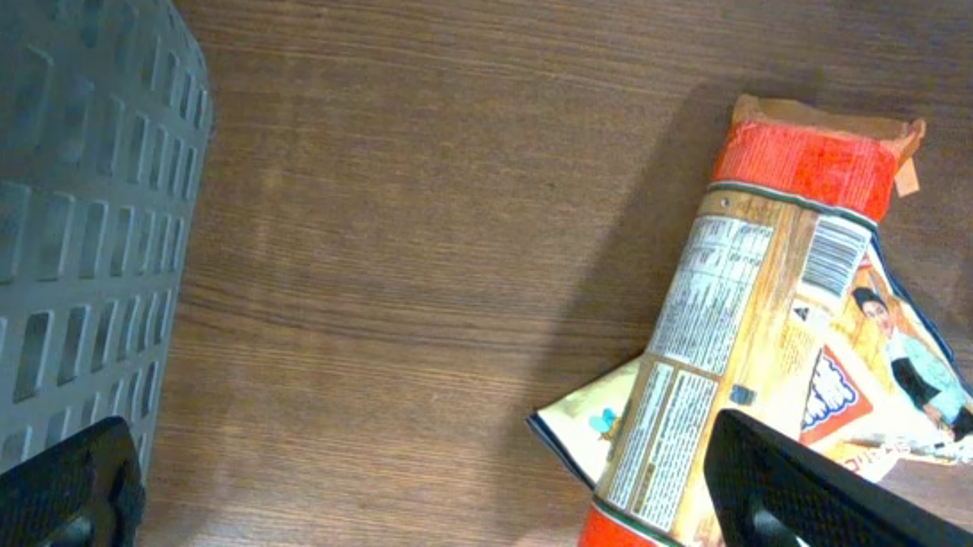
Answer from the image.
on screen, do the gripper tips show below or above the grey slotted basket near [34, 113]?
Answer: The gripper tips appear below the grey slotted basket near [34, 113] in the picture.
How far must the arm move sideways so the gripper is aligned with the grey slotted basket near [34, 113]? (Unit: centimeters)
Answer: It's 12.1 centimeters left.
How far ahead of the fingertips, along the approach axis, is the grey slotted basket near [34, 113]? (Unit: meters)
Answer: It's 0.107 meters.
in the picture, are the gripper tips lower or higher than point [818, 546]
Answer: In the picture, the gripper tips appear higher than point [818, 546].
